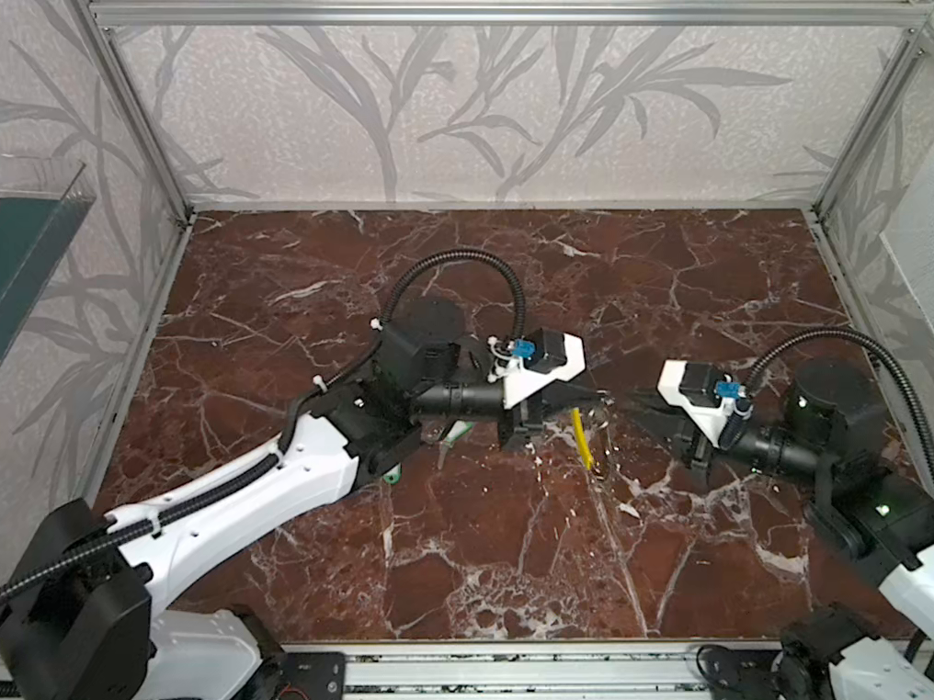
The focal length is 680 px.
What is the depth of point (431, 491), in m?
0.90
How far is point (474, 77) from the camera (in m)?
1.08
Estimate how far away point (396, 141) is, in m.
1.17
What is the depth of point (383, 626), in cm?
79.9
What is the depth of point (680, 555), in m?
0.86
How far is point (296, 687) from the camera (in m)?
0.75
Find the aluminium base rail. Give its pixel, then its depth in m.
(619, 690), 0.769 m
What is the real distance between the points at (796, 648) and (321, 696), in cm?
50.2
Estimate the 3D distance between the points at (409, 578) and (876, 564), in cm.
52.2
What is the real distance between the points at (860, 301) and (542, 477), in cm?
66.4
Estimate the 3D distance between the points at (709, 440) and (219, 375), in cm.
72.0
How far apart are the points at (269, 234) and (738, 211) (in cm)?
84.9
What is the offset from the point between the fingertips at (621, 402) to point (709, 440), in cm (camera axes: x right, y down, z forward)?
6.3, 1.9, -7.9
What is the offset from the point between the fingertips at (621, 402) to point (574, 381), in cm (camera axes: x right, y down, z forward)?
-6.5, -3.9, -10.4
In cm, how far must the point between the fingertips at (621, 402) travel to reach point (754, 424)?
13.0
